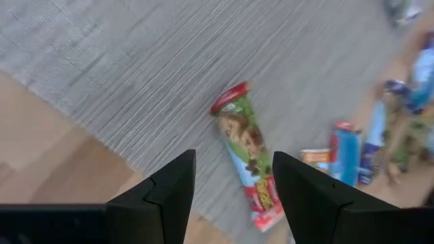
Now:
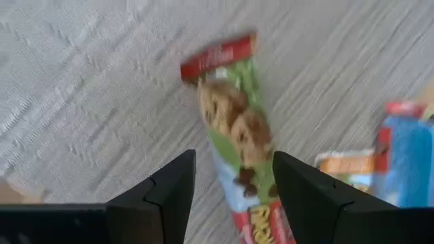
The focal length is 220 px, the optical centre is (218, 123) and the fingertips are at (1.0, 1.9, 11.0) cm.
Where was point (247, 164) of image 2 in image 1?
[252, 157]
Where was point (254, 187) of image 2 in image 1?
[257, 170]
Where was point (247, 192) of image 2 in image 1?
[253, 174]
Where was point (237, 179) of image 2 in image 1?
[247, 167]
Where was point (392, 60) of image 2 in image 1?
[335, 94]
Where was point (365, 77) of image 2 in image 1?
[321, 104]
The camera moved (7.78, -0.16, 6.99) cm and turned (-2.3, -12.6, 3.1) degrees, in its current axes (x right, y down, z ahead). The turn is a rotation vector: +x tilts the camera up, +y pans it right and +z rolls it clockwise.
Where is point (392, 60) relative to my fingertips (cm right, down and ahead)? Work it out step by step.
Same point in image 1: (335, 94)
Lens distortion: small, but the point shifts too little to triangulate reliably
Depth ≈ 17.2 cm
Right of the camera ≈ 13.8 cm
Down from the camera ≈ -5.0 cm
From the fingertips = (right, down, depth) − fingertips = (13.8, -5.0, 17.2) − (1.0, 1.9, 11.0) = (12.8, -6.9, 6.2) cm
Between the fingers? no
